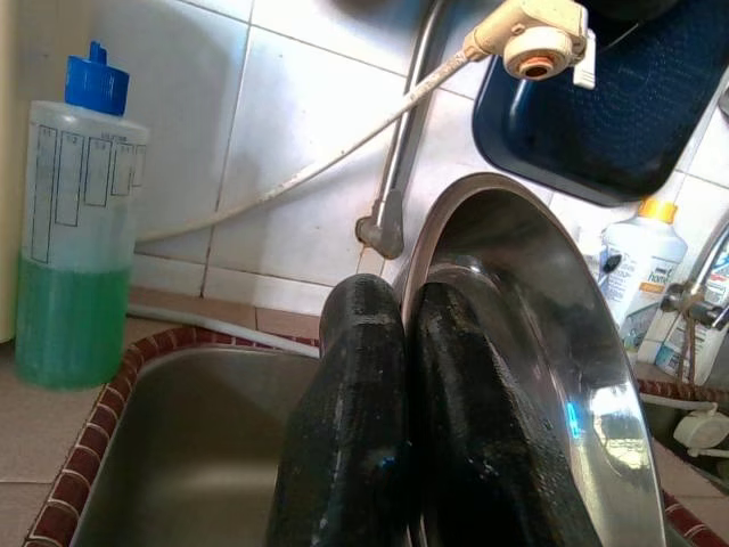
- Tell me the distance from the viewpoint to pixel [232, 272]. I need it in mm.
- About 479 mm.
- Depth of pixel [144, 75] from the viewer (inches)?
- Estimated at 16.0 in.
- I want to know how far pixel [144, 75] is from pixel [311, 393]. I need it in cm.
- Close to 43.9 cm.
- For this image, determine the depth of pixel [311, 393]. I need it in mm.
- 67 mm from the camera.
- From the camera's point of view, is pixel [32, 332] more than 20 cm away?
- yes
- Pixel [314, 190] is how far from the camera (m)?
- 0.477 m.
